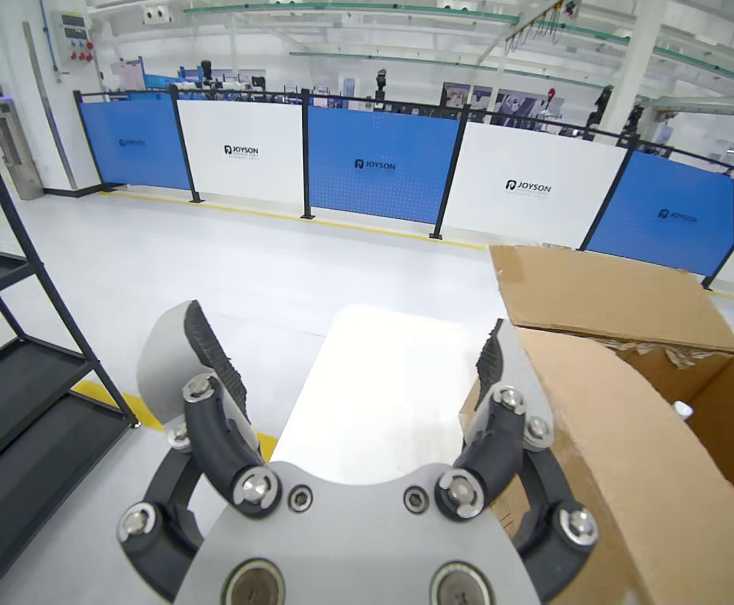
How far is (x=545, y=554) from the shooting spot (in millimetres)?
58

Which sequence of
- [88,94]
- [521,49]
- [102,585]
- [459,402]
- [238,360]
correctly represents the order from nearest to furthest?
[459,402] < [102,585] < [238,360] < [88,94] < [521,49]

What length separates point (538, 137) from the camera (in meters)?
2.30

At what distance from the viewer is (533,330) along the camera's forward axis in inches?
10.64

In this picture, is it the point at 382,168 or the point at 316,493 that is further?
the point at 382,168

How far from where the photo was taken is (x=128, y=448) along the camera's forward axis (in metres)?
0.93

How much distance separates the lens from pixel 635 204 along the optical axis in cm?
234.0

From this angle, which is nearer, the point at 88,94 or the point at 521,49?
the point at 88,94

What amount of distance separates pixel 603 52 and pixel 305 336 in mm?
5766

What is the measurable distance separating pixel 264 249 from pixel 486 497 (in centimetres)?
245.3

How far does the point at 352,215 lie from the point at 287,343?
2042 mm

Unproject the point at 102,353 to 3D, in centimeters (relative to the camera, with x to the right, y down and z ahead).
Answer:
(-122.9, 20.7, 126.0)

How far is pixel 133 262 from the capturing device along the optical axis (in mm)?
1972

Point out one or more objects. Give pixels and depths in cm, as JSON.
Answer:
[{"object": "box", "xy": [602, 401], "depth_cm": 20.4}]

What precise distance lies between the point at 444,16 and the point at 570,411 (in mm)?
5468

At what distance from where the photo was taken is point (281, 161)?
2847 millimetres

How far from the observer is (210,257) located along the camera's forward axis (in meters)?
2.12

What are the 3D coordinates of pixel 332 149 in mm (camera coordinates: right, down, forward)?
(-237, -1599, 2676)
